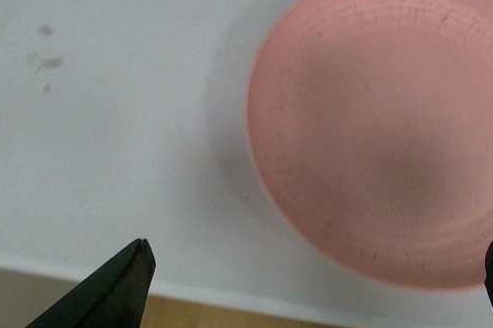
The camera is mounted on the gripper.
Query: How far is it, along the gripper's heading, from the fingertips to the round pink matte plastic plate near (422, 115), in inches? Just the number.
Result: 7.3
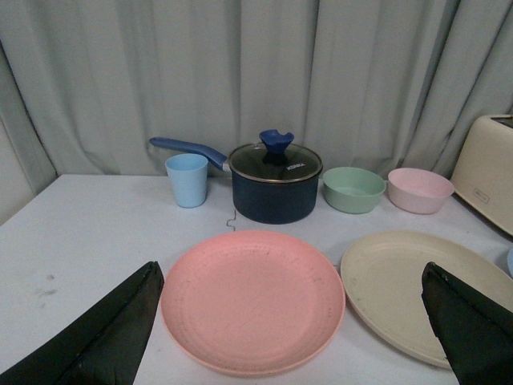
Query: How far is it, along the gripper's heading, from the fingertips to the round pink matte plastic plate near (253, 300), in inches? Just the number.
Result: 8.6
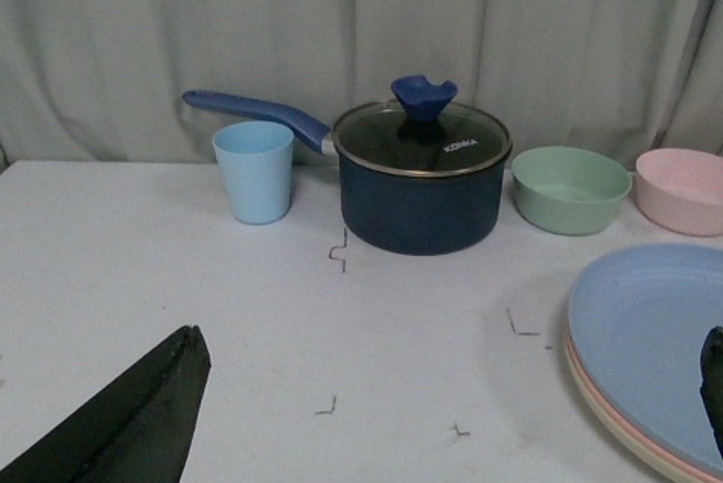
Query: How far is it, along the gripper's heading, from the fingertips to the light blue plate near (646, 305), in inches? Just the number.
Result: 11.9
